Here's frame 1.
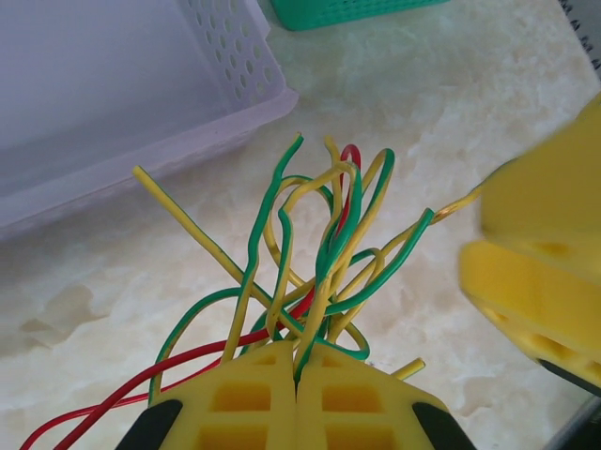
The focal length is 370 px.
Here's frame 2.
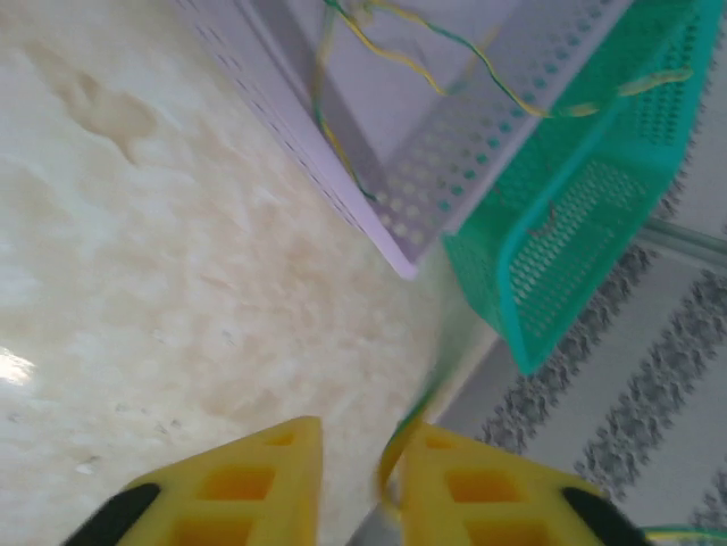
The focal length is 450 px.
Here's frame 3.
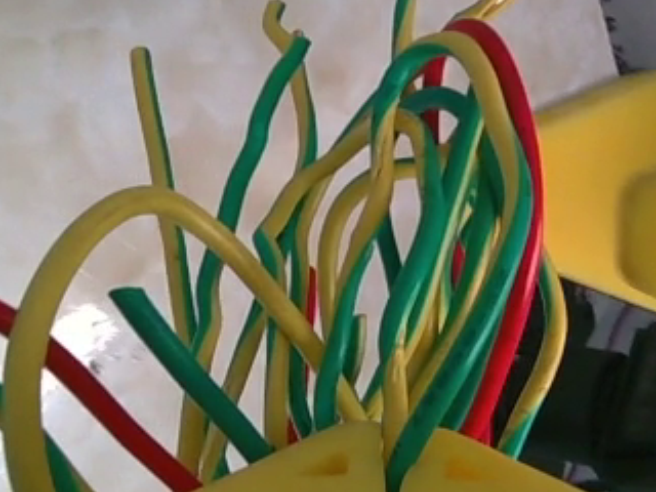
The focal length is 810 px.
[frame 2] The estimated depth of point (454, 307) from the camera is 537 mm.
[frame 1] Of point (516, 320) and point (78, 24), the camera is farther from point (78, 24).
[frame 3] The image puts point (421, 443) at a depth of 84 mm.
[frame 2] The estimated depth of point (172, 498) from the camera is 61 mm.
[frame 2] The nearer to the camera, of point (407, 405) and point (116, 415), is point (116, 415).
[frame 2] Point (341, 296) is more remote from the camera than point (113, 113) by 175 mm.
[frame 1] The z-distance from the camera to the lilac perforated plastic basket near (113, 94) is 245 mm.
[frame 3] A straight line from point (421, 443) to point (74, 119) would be 214 mm long.
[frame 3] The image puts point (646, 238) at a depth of 102 mm.
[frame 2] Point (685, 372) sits 630 mm from the camera.
